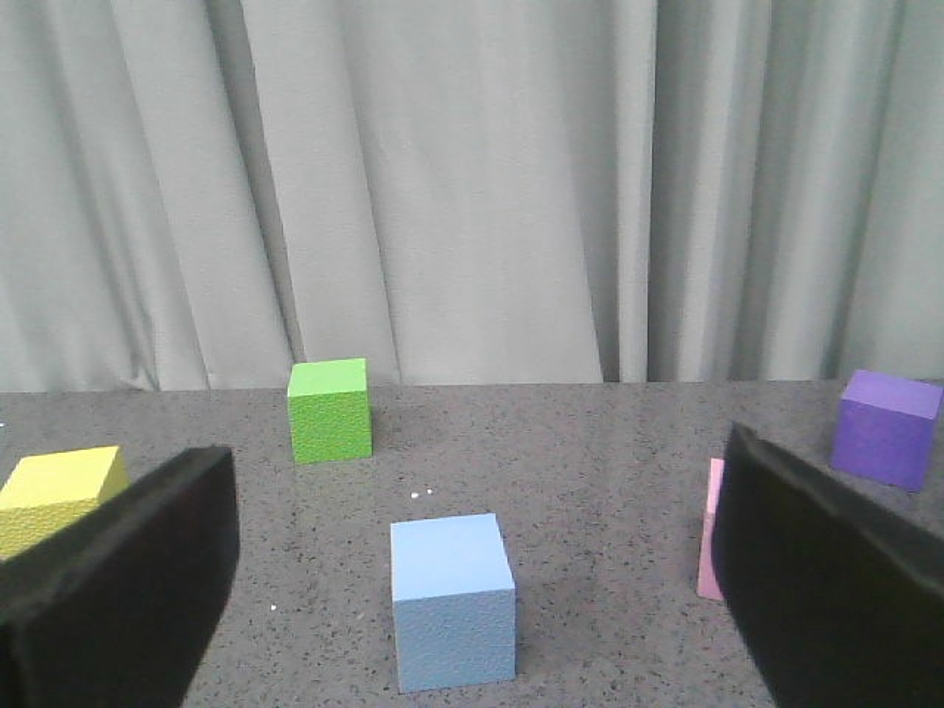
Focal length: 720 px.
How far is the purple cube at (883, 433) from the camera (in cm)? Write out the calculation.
Real size ≈ 7.7 cm
Edges: (873, 479), (897, 378)
Size in the image = √((897 - 873)² + (479 - 378)²) = 104 px
Depth = focal length · real size / size in the image = 720 · 7.7 / 104 = 53.3 cm
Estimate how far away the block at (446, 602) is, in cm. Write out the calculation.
Real size ≈ 6.0 cm
Edges: (394, 607), (516, 597)
Size in the image = √((516 - 394)² + (607 - 597)²) = 122 px
Depth = focal length · real size / size in the image = 720 · 6.0 / 122 = 35.4 cm
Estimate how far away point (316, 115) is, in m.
0.60
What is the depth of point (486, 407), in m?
0.66
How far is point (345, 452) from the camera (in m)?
0.58
